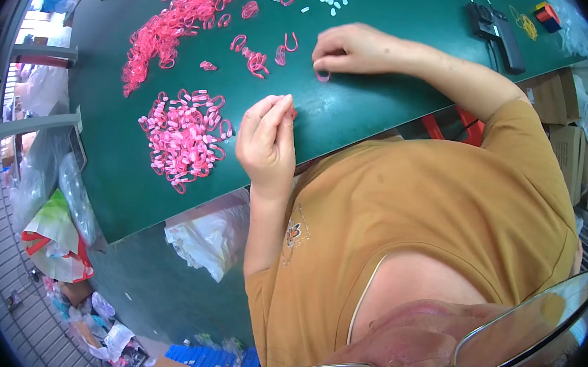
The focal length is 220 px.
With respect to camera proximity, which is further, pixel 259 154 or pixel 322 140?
pixel 322 140

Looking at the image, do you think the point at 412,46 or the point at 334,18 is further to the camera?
the point at 334,18

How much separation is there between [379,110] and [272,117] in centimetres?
19.1

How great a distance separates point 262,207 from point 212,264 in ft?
1.997

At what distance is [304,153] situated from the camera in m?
0.366

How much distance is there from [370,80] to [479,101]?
0.186 metres

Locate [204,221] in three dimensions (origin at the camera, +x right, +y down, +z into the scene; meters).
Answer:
(-0.384, 0.168, 0.866)

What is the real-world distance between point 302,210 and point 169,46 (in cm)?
42.8

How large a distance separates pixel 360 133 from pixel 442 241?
228 millimetres

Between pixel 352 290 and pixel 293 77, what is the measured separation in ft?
1.048

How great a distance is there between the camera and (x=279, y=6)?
29.9 centimetres

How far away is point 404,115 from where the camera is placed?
1.052ft

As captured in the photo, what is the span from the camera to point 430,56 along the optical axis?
200mm

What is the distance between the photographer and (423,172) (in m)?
0.211

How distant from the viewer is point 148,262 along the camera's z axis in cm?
172.2

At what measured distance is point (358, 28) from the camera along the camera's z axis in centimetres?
21.8

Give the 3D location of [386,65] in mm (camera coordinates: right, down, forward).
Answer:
(116, -148, 222)

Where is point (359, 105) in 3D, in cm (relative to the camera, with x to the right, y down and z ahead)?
(10.7, -12.6, 32.4)

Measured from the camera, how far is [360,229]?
0.219 metres

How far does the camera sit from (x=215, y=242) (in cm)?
82.5

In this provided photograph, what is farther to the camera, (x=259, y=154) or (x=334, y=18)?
(x=334, y=18)
